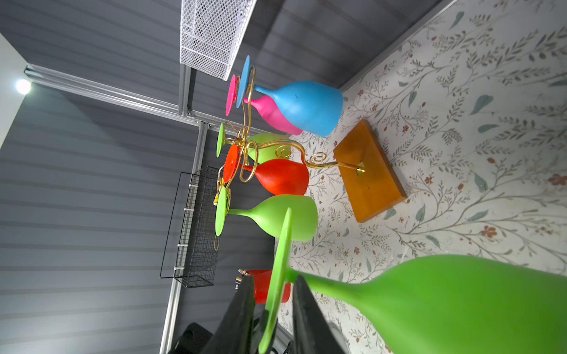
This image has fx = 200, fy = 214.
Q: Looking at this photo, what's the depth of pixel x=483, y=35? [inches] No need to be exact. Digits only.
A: 13
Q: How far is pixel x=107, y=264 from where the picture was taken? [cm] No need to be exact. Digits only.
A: 65
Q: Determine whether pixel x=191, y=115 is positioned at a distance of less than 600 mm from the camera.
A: No.
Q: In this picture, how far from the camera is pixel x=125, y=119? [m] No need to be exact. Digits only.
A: 0.77
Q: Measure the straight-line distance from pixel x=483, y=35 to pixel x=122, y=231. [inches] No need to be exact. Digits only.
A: 40
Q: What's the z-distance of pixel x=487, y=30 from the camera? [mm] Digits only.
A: 317
